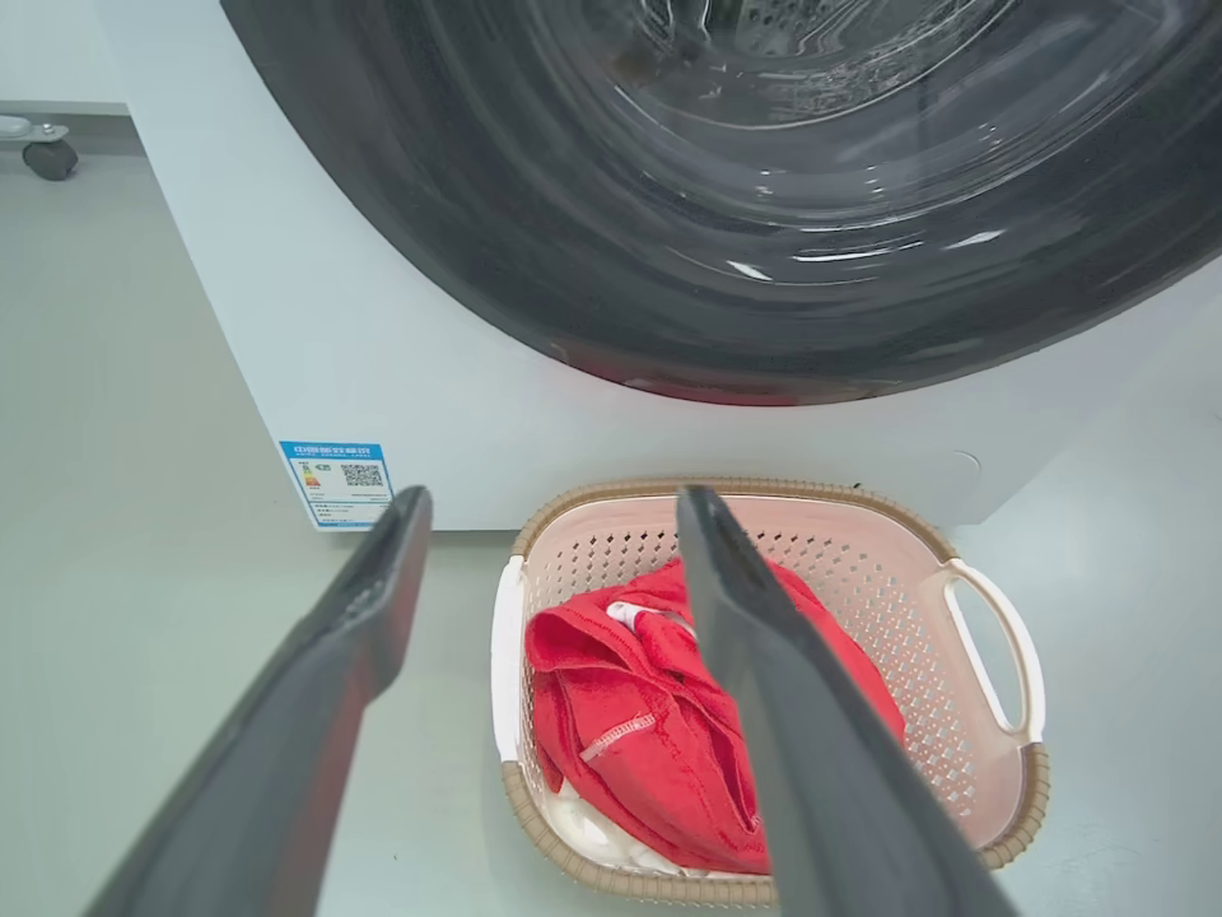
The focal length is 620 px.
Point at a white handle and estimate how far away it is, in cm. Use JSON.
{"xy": [955, 575], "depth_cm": 39.4}
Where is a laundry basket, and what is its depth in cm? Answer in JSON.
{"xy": [876, 562], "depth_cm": 43.3}
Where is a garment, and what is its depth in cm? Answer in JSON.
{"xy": [638, 736], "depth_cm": 35.8}
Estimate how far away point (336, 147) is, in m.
0.252
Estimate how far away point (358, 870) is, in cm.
39.8
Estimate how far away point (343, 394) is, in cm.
40.4
